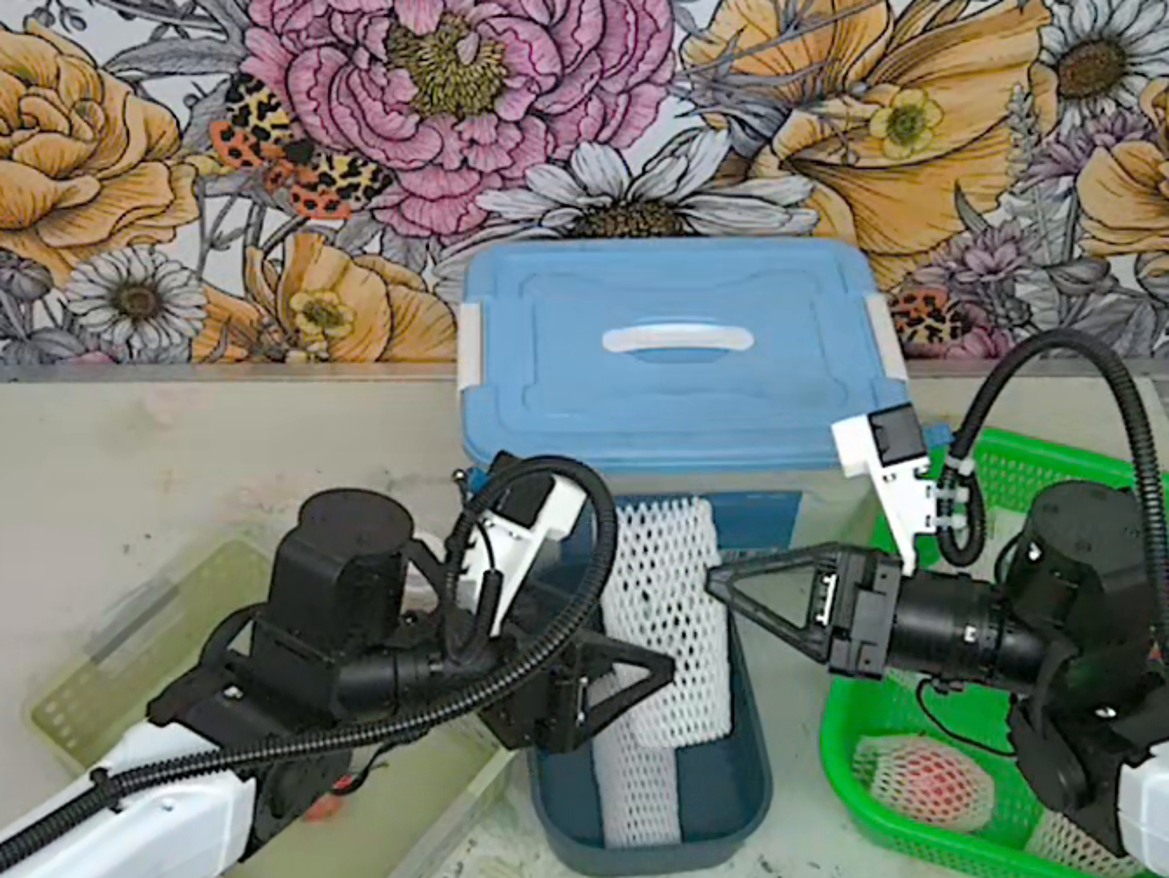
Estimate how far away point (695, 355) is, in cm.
101.1
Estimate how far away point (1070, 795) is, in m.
0.642
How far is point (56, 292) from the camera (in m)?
1.219
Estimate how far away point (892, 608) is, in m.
0.681
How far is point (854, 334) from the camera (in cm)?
102.4
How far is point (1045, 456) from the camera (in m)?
1.061
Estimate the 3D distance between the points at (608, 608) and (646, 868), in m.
0.259
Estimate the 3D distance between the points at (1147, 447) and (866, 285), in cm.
50.7
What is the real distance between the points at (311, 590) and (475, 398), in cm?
36.9
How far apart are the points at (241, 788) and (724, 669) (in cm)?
29.9
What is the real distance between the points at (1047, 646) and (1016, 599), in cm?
3.7
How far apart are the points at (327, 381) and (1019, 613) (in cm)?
76.1
